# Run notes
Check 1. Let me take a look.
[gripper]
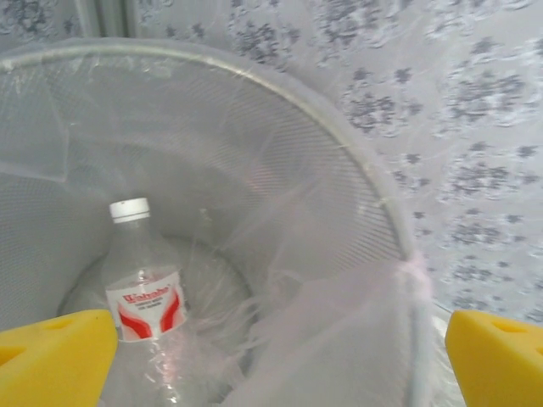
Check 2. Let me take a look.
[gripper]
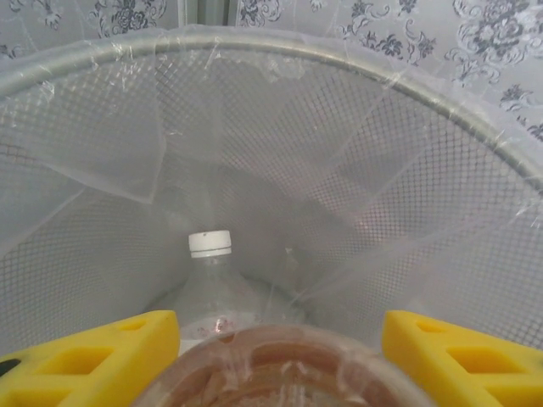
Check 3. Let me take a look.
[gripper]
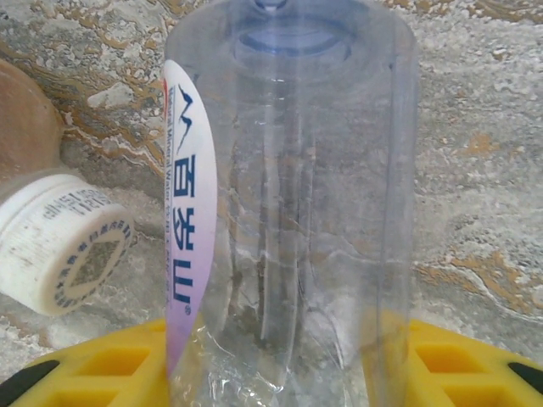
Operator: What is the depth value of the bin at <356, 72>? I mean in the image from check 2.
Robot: About 0.16 m
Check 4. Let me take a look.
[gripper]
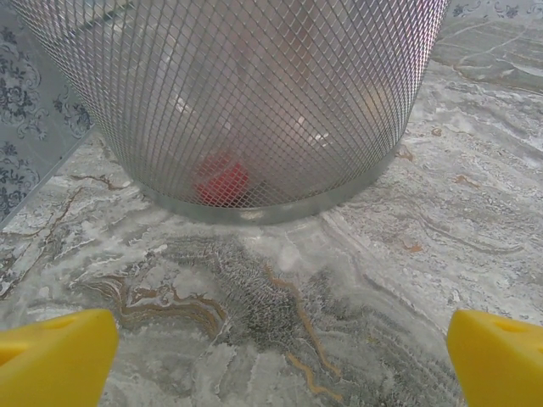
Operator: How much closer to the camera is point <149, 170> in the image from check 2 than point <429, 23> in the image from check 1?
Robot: 0.04 m
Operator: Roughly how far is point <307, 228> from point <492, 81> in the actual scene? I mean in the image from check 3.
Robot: About 0.07 m
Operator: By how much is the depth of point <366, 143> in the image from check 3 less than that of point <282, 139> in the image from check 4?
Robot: 0.04 m
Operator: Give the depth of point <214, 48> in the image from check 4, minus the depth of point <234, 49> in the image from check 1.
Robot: -0.20 m
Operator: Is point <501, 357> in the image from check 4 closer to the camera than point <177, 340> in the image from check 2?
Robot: Yes
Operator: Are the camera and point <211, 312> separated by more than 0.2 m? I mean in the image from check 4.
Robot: No
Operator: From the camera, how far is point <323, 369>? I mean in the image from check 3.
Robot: About 0.11 m
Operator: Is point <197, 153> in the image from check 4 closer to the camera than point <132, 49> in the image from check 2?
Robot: No
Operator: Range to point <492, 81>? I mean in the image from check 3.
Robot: About 0.10 m
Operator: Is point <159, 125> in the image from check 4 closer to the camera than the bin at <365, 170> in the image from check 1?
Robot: Yes
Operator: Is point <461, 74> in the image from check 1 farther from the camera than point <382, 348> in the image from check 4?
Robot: Yes
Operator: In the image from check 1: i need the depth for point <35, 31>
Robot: About 0.26 m
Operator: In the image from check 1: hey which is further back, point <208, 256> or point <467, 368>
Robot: Point <208, 256>
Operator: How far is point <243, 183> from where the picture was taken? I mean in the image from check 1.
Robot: About 0.29 m
